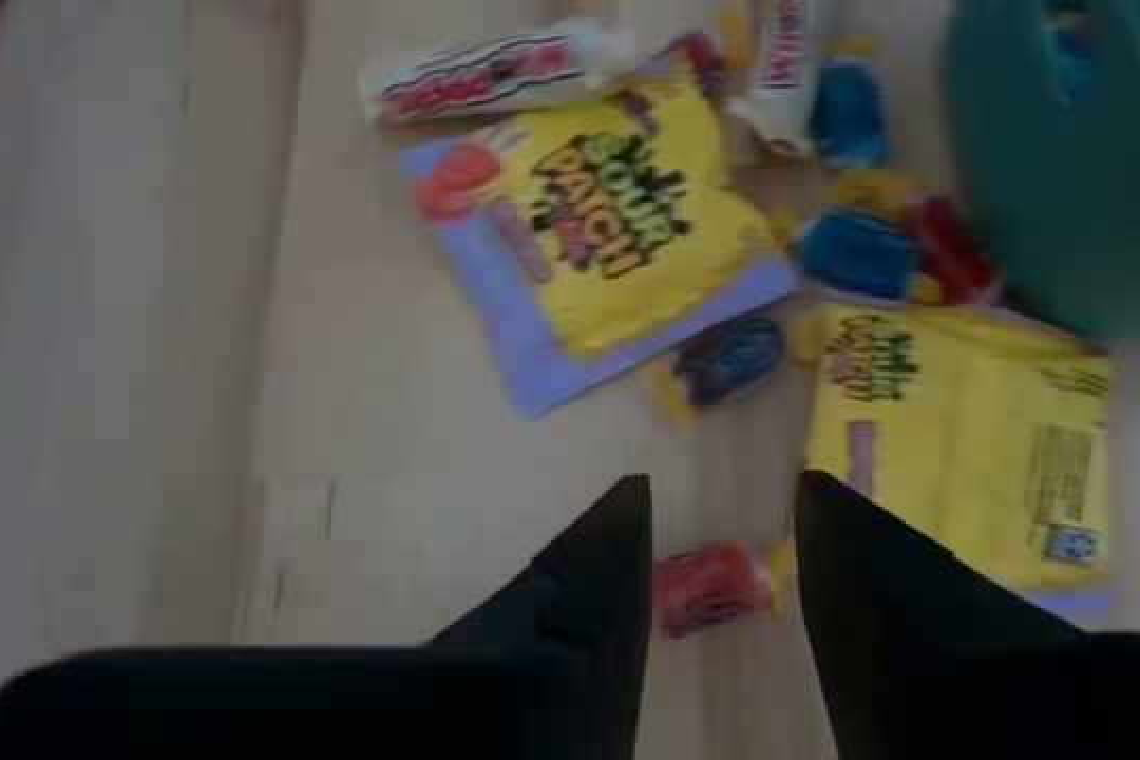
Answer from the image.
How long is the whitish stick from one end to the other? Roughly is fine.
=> 0.08 meters, roughly.
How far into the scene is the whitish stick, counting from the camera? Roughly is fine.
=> 0.18 meters, roughly.
